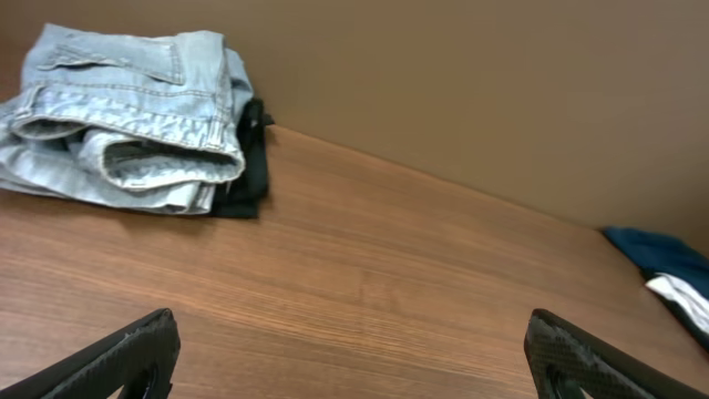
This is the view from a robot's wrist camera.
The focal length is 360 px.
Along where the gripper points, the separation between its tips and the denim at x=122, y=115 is 25.0 cm.
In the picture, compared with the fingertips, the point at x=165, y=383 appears lower.
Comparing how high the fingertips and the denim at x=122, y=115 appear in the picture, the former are lower.
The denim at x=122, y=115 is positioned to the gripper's left.
